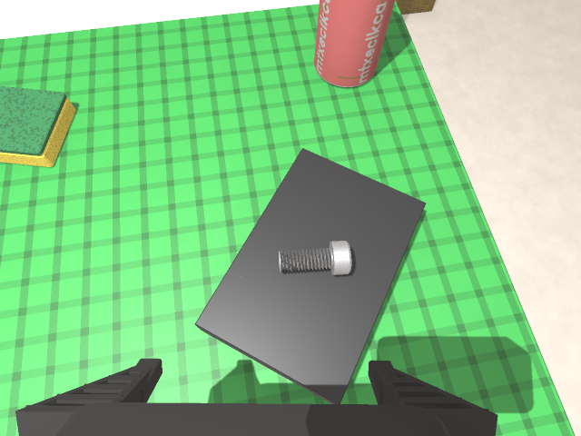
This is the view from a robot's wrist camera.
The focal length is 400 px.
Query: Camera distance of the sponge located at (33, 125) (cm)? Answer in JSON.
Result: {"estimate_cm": 36.3}
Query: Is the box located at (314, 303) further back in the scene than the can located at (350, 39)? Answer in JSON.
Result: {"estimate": false}
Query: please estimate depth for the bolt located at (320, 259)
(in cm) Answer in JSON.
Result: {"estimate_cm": 29.3}
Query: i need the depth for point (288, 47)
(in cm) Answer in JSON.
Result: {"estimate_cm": 44.2}
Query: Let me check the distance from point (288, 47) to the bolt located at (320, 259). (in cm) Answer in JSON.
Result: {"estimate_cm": 26.3}
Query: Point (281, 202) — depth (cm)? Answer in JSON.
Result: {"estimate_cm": 33.1}
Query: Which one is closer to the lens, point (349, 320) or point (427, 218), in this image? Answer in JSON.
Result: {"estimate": "point (349, 320)"}
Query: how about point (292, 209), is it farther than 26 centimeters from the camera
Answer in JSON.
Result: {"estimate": true}
